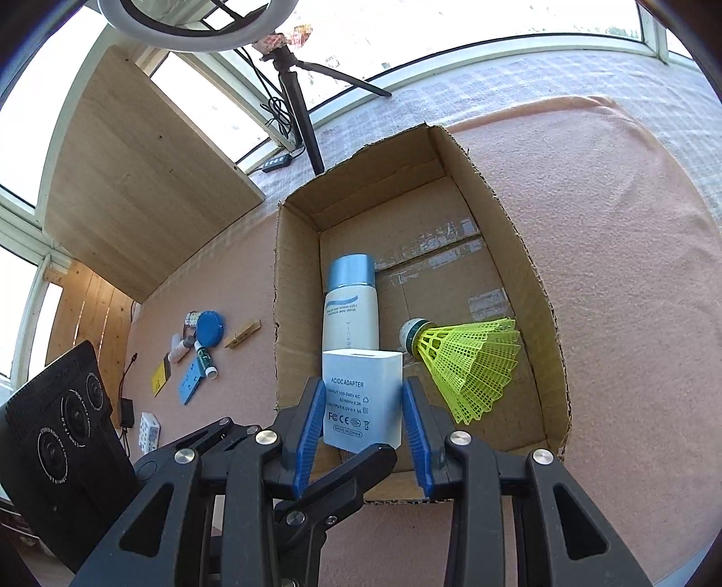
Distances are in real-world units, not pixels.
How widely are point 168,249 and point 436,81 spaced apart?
0.588 metres

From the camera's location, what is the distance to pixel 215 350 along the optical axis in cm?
33.8

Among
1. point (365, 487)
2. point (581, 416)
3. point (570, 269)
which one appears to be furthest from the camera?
point (570, 269)

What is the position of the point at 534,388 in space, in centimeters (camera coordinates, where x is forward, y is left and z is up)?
(15.1, -11.2, -4.9)

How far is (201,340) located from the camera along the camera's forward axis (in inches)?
13.25

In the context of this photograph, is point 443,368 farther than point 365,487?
Yes

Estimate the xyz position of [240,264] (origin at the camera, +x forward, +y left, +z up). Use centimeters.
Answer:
(36.9, 17.5, 7.0)

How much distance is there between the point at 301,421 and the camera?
0.087 meters

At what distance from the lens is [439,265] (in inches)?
8.49

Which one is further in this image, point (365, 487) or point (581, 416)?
point (581, 416)

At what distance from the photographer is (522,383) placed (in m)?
0.157

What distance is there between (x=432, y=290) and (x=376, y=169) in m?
0.124

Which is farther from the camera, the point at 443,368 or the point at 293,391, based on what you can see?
the point at 293,391

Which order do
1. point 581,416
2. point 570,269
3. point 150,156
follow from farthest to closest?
point 150,156 → point 570,269 → point 581,416

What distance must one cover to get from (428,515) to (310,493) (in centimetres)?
12.8

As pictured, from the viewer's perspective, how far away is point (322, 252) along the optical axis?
0.280 metres

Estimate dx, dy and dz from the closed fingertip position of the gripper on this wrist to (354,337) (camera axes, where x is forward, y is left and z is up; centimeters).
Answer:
(6.8, 0.7, 1.9)

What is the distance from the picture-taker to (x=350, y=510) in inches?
3.35

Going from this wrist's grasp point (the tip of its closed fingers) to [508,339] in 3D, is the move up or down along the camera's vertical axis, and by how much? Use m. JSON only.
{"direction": "up", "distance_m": 0.021}

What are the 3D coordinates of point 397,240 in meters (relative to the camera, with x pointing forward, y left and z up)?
(0.242, -0.031, 0.065)

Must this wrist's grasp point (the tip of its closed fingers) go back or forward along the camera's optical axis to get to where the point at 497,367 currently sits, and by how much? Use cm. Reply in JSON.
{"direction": "forward", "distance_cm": 2.3}

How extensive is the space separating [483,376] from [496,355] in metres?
0.015

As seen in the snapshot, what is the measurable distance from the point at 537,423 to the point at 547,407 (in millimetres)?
20

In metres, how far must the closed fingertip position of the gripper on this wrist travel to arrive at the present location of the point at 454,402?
0.053

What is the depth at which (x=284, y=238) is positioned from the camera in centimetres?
24.0

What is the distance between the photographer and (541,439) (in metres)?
0.138

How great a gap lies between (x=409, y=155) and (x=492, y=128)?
0.120 meters
